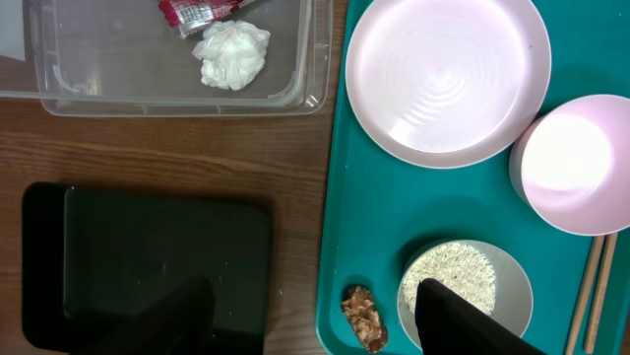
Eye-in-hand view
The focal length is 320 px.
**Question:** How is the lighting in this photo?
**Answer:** The light is bright enough to see the objects clearly, with glare on the pink plate.

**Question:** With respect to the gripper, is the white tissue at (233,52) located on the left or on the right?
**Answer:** With respect to the fingers, the white tissue at (233,52) is located on the left.

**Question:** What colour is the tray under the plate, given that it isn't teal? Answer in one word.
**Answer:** Teal

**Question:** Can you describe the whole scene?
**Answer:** A teal tray on a wooden surface holds a pale pink plate, a pink bowl or cup, a white cup of rice-like grains, a pair of sticks like chopsticks, and a small brown item. To the left are a clear plastic bin with a crumpled white tissue and a red wrapper, and an empty black container. Dark gripper fingers reach in from the bottom edge.

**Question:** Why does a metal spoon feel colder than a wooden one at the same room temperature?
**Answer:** Metal conducts heat away from your hand faster than wood does.

